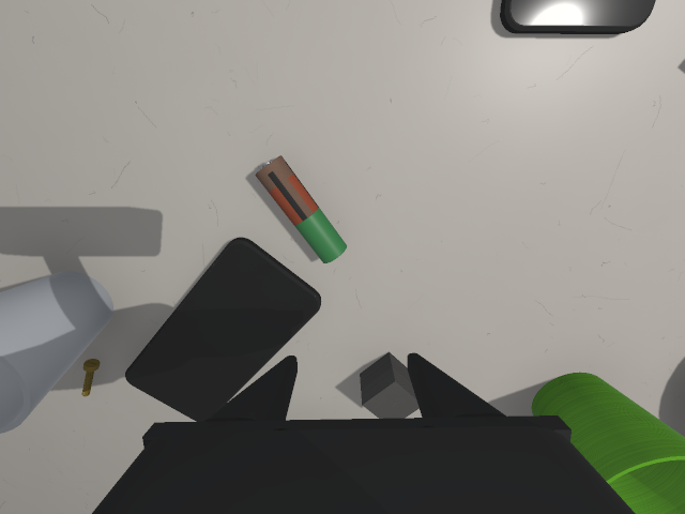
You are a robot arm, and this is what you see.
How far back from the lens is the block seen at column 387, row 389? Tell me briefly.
21 cm from the camera.
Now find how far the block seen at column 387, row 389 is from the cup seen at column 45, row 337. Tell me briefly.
19 cm or so.
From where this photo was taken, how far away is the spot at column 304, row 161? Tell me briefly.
19 cm or so.
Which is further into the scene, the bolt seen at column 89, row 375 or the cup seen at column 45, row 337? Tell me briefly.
That would be the bolt.
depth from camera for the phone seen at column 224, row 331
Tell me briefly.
About 22 cm.
